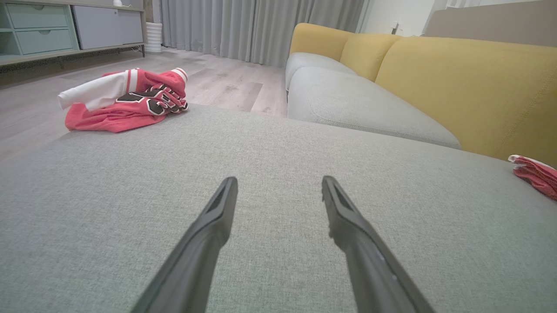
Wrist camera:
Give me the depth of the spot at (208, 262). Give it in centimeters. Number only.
6.9
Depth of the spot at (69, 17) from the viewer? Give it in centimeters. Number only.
145.4
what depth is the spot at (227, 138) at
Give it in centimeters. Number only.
33.7
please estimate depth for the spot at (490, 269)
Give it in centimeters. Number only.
21.0
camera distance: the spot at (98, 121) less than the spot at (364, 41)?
yes
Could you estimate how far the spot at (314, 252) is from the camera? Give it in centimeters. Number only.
19.7
